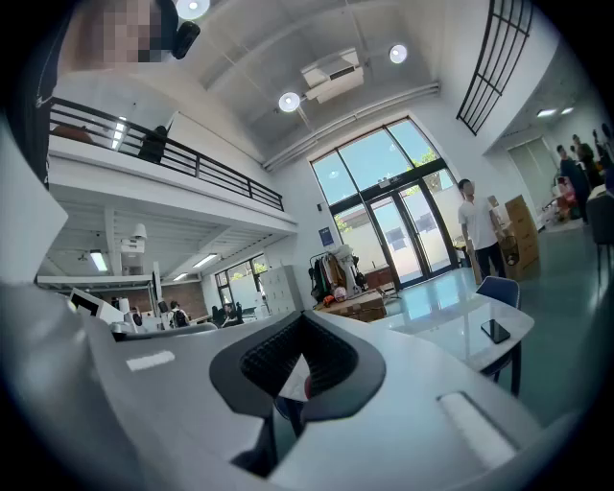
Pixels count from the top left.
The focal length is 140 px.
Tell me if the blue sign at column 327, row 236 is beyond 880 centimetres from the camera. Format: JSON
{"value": false}

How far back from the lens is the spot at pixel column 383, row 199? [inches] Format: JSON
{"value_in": 134.1}

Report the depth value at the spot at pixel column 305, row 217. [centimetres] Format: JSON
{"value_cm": 398.7}

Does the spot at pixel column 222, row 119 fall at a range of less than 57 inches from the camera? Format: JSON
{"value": false}

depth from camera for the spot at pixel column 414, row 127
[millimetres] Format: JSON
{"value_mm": 2919}

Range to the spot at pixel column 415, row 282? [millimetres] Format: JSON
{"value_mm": 2947}

